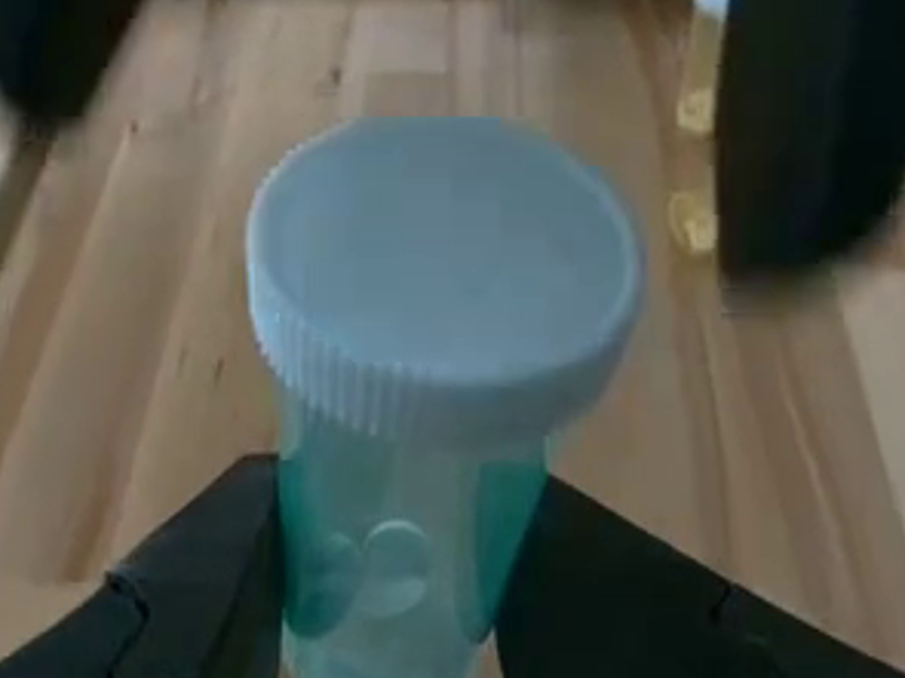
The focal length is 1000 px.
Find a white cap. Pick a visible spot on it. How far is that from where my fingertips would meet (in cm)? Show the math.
Where the fingertips would meet: pixel (402, 507), depth ≈ 11.0 cm
White cap: pixel (446, 265), depth ≈ 6.8 cm
Ahead = object depth - fingertip depth = 6.8 - 11.0 = -4.2 cm
Right of the fingertips ≈ -0.1 cm
Down from the fingertips ≈ -2.4 cm
Distance = √(ahead² + right² + down²) = √((-4.2)² + (-0.1)² + (-2.4)²) = 4.8 cm
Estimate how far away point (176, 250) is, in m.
0.37
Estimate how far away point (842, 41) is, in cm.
6.0
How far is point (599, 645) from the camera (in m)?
0.07
